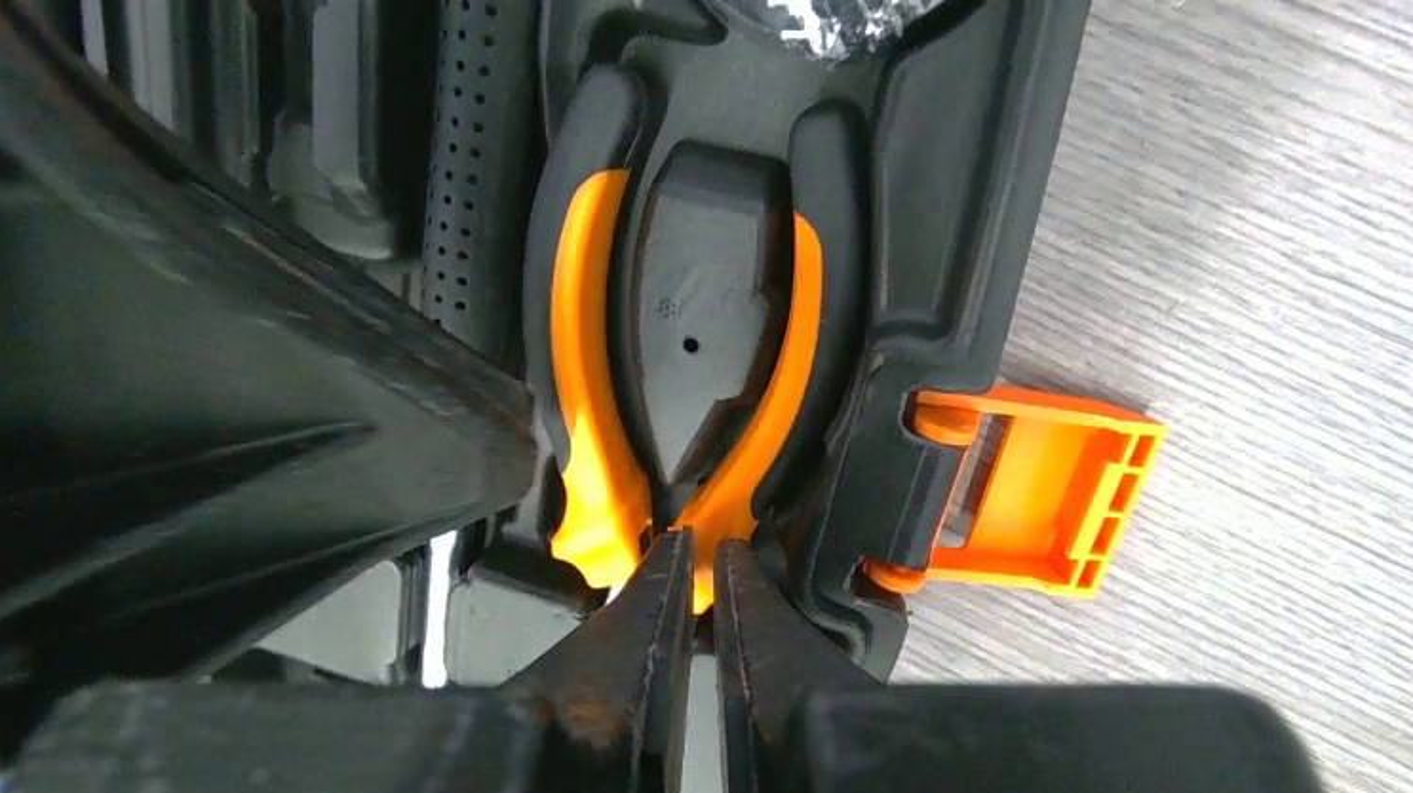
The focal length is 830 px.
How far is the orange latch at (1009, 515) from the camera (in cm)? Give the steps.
Physical size ≈ 3.7 cm
Edge pixels: (989, 582), (1046, 395)
Size in pixels = √((1046 - 989)² + (582 - 395)²) = 195 px
Distance from the camera = focal length × physical size / size in pixels = 830 × 3.7 / 195 = 15.7 cm
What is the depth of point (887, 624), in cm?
14.1
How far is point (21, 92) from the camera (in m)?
0.060
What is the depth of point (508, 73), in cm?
13.5
